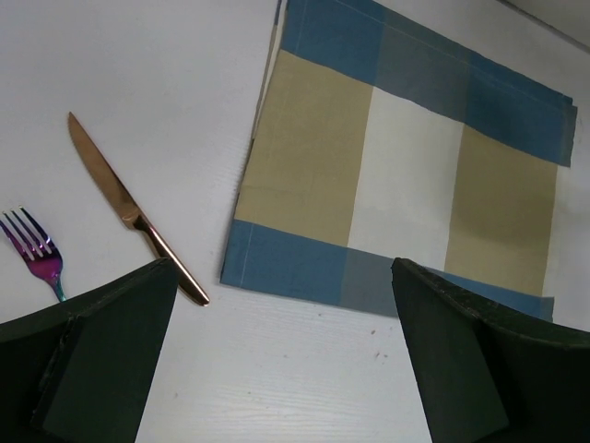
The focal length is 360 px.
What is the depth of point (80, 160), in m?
0.33
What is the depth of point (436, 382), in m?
0.10
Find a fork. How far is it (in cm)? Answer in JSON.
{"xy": [41, 257], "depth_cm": 31.0}
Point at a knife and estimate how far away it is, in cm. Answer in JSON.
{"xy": [117, 196], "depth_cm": 33.4}
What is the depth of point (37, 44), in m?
0.32
